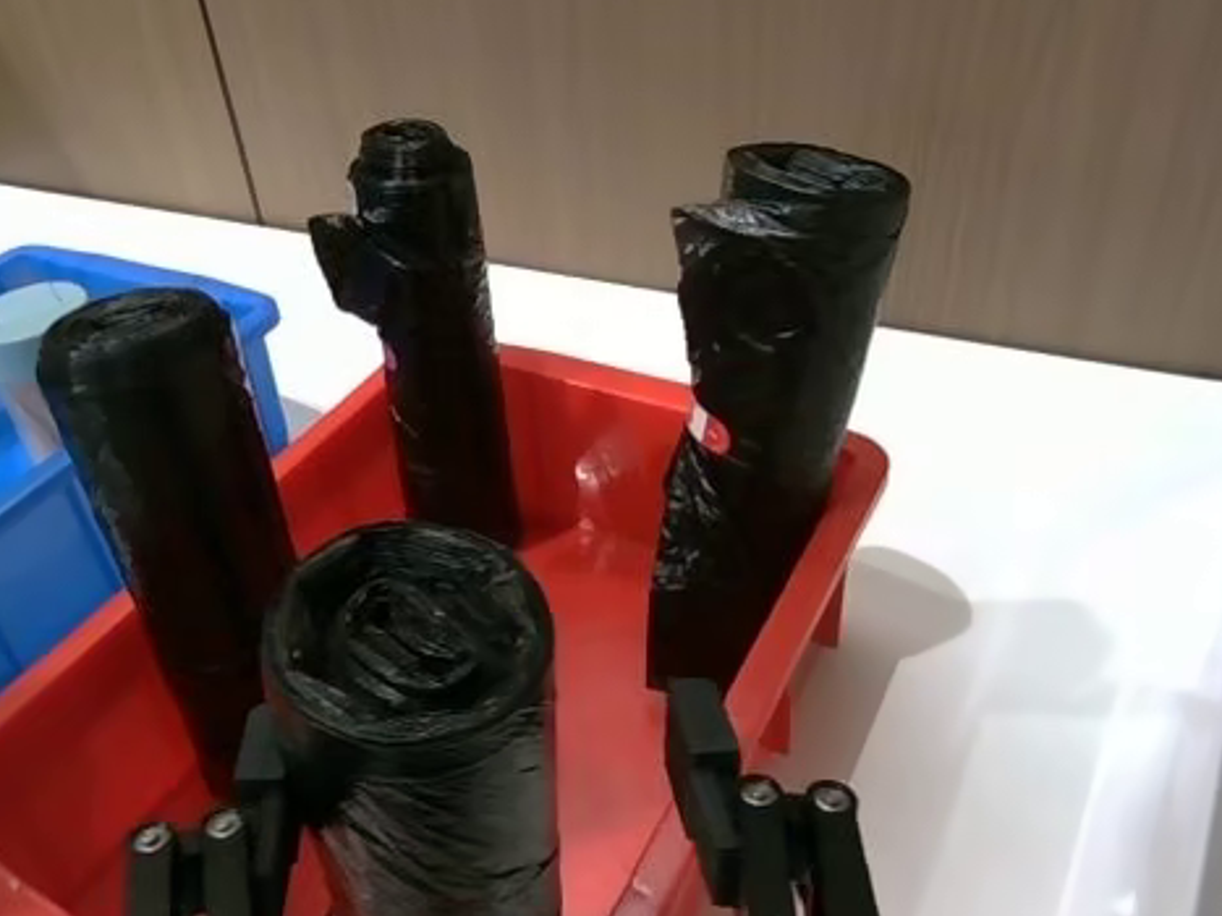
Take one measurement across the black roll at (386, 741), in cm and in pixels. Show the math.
True size: about 4.2 cm
Opposite edges: (271, 744), (553, 738)
Size in pixels = sqrt((553 - 271)^2 + (744 - 738)^2) = 282 px
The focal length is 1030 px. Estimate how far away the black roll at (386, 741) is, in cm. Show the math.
Distance = focal length * true size / size in pixels = 1030 * 4.2 / 282 = 15.3 cm
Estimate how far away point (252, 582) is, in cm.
26.2
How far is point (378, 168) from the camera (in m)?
0.31
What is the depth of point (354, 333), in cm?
54.9
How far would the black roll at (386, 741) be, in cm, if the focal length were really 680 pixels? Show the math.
Distance = focal length * true size / size in pixels = 680 * 4.2 / 282 = 10.1 cm
